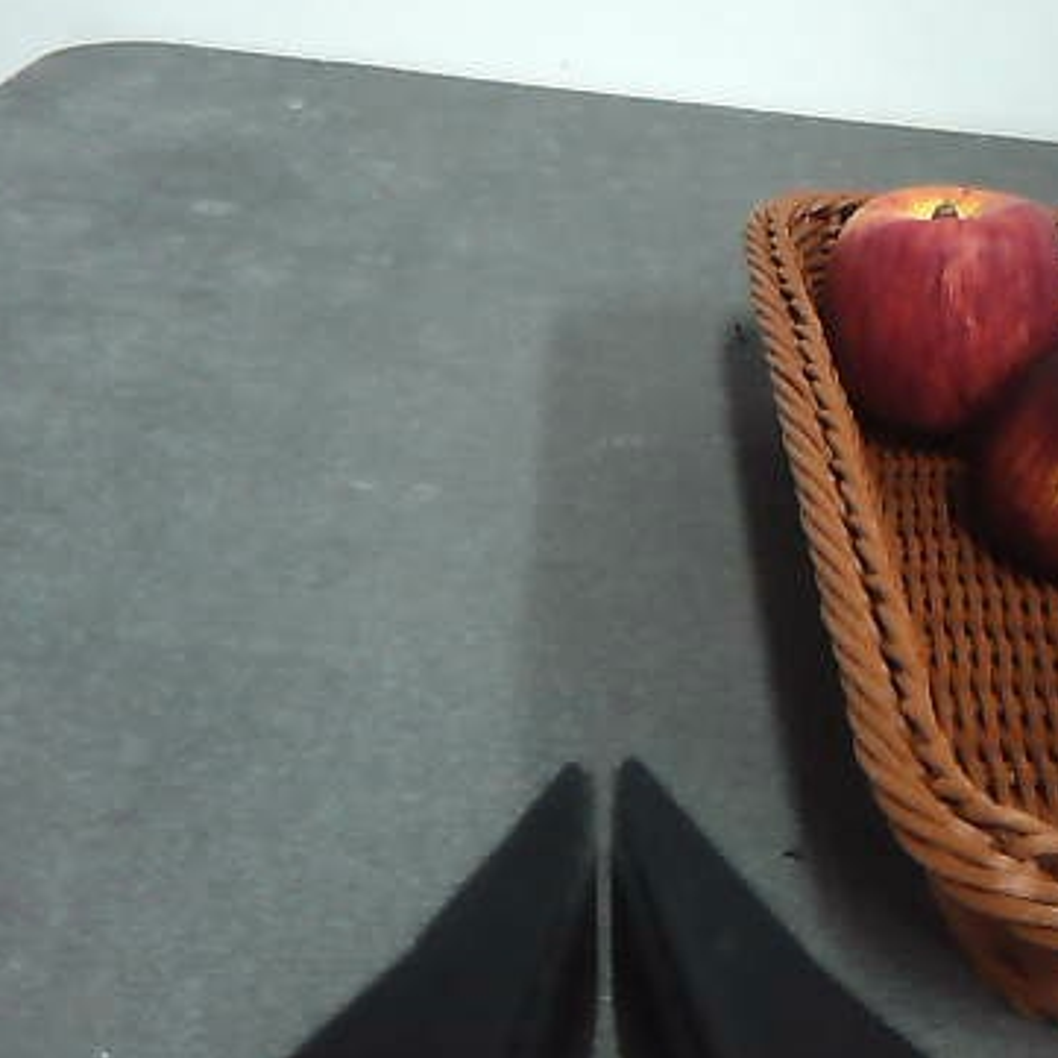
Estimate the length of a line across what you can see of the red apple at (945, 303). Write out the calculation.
True span ≈ 6.9 cm
Opposite edges: (945, 189), (945, 432)
Apparent span = 432 - 189 = 243 px
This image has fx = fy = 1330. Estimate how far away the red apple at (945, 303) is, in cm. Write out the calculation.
Depth = focal length · true span / apparent span = 1330 · 6.9 / 243 = 37.8 cm
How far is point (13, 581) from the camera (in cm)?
31.7
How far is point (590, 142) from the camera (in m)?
0.634
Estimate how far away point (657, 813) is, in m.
0.109
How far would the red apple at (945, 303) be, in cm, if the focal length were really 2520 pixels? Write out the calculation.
Depth = focal length · true span / apparent span = 2520 · 6.9 / 243 = 71.6 cm
